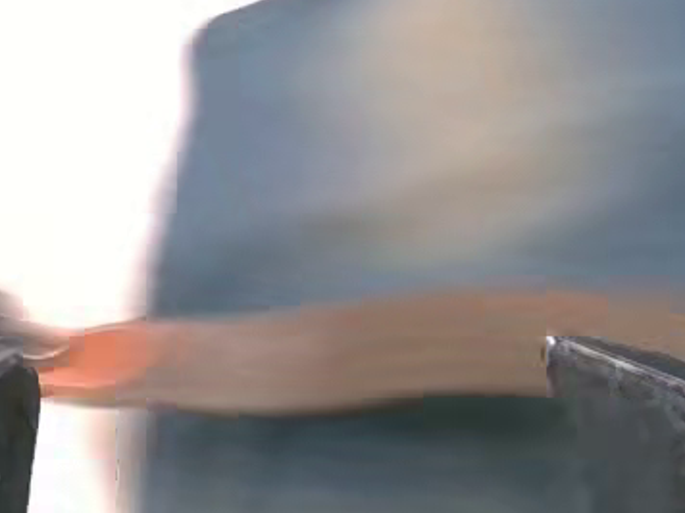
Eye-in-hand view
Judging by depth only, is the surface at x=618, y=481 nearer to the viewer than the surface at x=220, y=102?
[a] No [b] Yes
b
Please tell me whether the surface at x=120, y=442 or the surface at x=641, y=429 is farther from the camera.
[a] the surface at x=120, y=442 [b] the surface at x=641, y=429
a
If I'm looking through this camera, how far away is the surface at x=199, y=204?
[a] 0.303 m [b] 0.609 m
a
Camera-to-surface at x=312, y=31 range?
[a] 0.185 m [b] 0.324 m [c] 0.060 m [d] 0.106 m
b
